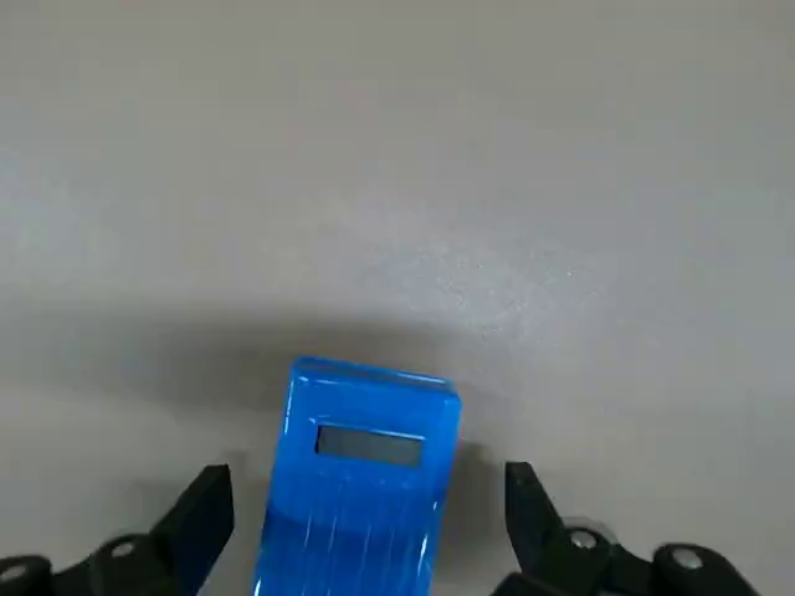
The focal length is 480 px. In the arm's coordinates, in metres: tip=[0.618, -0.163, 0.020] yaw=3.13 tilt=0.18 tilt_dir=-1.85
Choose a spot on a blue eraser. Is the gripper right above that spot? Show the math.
Blue eraser: pixel (360, 467)
Where the gripper would land: (372, 468)
Gap right in the image ≈ -0.003 m
Gap up in the image ≈ 0.006 m
Image right, in the arm's axes = (cos(yaw), sin(yaw)) = (cos(3.13), sin(3.13)) = (-1.000, 0.012)
Image up, in the arm's axes = (-sin(yaw), cos(yaw)) = (-0.012, -1.000)
Move = gap right × image right + gap up × image up = -0.003 × (-1.000, 0.012) + 0.006 × (-0.012, -1.000) = (0.003, -0.006) m
Goal = tip + move = (0.618, -0.163) + (0.003, -0.006) = (0.621, -0.169) m
Length of the move = √(0.003² + (-0.006)²) = 0.007 m
Lined up (within 0.02 m)? 0.007 < 0.02, so yes
